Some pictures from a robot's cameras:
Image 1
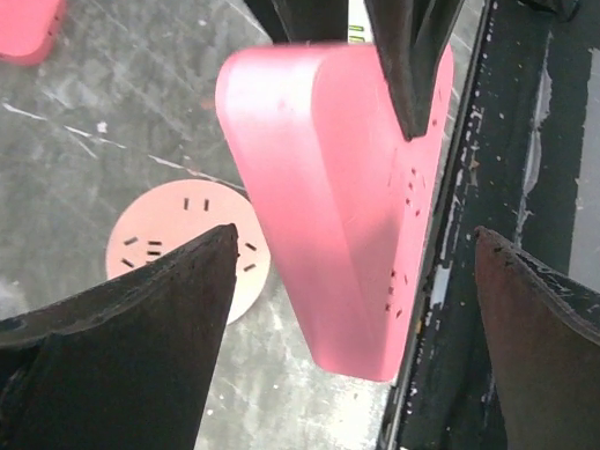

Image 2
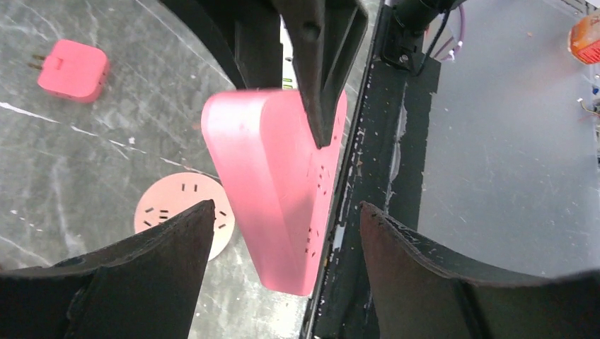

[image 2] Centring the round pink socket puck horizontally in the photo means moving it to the right.
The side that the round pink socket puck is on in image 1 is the left.
